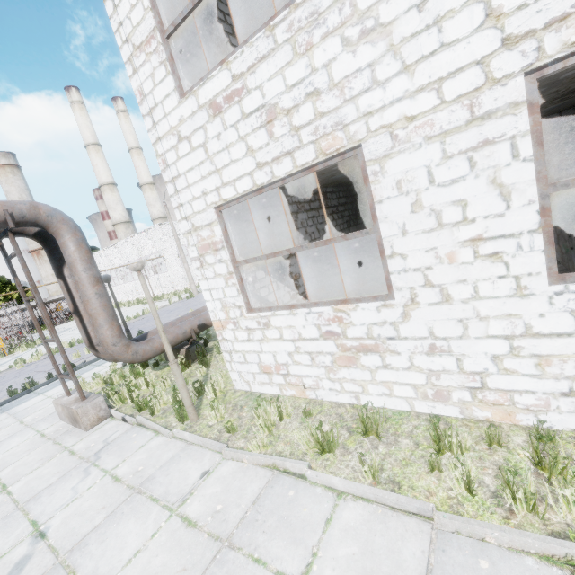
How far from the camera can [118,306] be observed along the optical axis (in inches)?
414

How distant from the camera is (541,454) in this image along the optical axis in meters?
3.20

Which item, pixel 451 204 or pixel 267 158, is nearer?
pixel 451 204

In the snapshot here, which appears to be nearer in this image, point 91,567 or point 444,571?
point 444,571

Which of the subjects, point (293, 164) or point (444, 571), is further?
point (293, 164)

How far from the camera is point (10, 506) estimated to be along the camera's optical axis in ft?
15.8

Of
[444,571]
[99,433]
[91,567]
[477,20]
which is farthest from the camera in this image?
[99,433]

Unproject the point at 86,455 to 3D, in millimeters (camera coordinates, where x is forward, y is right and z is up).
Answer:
(5672, -3961, -3323)

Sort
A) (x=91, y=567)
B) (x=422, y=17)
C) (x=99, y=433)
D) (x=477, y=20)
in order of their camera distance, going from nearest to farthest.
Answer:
(x=477, y=20) → (x=422, y=17) → (x=91, y=567) → (x=99, y=433)

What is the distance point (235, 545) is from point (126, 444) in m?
3.67

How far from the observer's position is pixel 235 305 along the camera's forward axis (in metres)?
5.80

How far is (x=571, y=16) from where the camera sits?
2457 mm

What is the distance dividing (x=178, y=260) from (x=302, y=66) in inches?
1235

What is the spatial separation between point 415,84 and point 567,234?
19.9ft

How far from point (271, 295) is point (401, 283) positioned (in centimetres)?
427

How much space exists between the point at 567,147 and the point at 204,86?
11.2 meters

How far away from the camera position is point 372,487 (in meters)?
3.21

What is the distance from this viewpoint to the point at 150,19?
4824mm

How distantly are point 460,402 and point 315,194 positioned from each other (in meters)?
8.22

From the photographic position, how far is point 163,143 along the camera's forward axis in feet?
18.2

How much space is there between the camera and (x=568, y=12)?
8.07 feet

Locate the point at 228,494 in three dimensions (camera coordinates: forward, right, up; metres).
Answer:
(3.83, -0.78, -2.76)

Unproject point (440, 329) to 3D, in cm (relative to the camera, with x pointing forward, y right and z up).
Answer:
(380, 203, -55)
